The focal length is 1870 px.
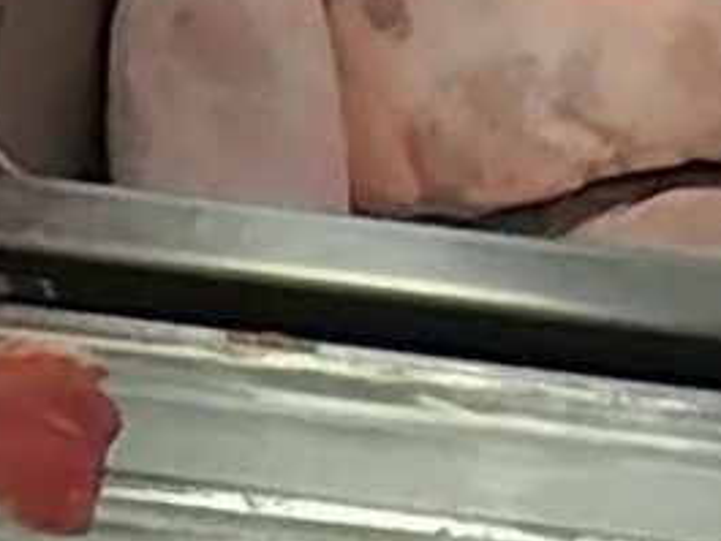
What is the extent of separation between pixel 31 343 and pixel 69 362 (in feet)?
0.040

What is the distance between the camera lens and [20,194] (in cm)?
55.3

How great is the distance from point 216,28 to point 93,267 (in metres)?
0.628

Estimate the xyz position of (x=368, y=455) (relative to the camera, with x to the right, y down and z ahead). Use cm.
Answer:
(0.2, 5.1, 52.7)

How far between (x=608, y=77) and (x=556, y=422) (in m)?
0.740

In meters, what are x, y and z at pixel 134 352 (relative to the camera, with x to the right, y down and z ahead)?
(-0.064, 0.023, 0.528)

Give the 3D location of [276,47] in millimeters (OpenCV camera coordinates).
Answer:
(-53, -140, 1169)

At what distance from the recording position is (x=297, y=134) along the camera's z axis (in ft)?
3.823

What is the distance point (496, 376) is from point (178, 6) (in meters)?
0.654

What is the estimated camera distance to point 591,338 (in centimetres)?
55.6

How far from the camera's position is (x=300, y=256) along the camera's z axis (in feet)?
1.826

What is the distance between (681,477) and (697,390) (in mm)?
29

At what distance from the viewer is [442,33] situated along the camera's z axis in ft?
4.174

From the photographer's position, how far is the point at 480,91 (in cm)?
125.7

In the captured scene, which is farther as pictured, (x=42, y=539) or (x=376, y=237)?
(x=376, y=237)

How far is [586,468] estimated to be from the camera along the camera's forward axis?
20.85 inches

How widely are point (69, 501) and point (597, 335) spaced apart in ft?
0.528

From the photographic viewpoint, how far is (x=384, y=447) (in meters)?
0.528

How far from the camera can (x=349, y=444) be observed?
20.76 inches
